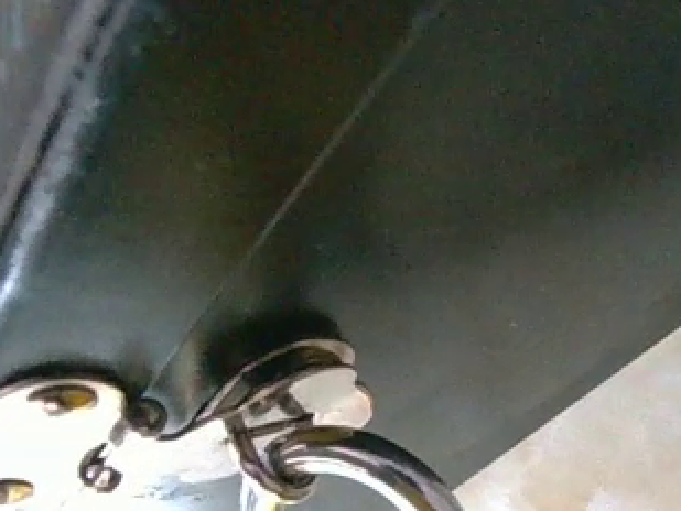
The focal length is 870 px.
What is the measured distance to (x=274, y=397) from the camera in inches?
3.13

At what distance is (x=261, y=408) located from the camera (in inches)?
3.19

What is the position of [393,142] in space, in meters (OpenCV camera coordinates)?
(0.004, -0.008, 0.060)

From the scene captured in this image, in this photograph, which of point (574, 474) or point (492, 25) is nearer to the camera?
point (492, 25)

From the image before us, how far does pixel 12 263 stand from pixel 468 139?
3.2 cm

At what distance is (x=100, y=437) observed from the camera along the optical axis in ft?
0.259

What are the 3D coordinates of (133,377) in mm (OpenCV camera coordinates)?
(-17, 10, 75)

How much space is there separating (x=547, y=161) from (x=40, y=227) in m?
0.037

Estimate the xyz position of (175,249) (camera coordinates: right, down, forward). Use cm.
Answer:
(-1.1, 0.0, 6.2)

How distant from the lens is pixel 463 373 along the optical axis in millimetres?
99

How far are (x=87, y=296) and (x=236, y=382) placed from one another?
0.068ft

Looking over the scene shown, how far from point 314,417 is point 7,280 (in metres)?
0.034

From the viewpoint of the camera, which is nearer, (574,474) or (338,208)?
(338,208)

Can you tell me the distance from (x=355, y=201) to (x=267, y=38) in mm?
18

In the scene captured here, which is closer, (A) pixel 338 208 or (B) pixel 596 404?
(A) pixel 338 208

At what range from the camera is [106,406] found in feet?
0.247

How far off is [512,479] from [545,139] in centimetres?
8.0

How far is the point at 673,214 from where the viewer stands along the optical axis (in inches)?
3.23

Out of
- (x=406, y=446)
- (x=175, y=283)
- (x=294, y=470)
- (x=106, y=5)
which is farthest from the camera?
(x=406, y=446)

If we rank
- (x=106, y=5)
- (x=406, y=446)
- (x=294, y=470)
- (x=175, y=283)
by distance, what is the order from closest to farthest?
(x=106, y=5) → (x=175, y=283) → (x=294, y=470) → (x=406, y=446)

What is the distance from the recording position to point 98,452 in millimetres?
81

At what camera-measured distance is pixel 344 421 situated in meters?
0.087

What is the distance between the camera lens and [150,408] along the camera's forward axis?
0.263 feet
